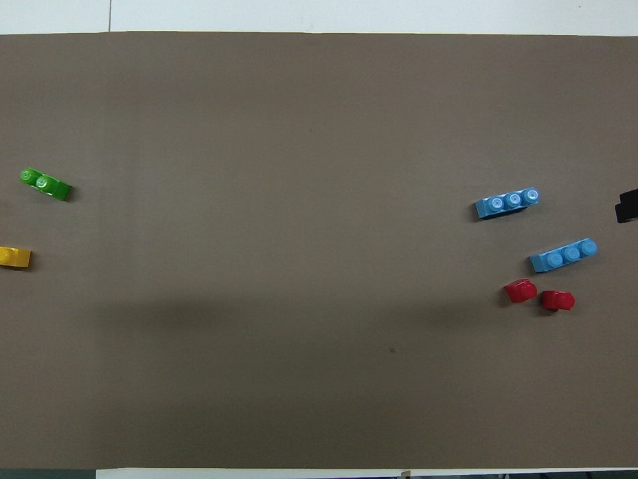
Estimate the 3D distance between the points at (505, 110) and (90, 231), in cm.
79.8
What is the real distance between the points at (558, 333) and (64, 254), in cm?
89.7
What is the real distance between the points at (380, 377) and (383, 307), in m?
0.12
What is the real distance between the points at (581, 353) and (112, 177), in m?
0.91
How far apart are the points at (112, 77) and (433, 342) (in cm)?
76.9
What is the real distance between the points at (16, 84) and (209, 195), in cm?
42.8
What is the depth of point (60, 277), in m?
0.84
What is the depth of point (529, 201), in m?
0.81
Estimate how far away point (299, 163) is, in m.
0.88
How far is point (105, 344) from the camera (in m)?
0.83
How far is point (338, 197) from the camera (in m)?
0.87
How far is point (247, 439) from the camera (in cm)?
81.5
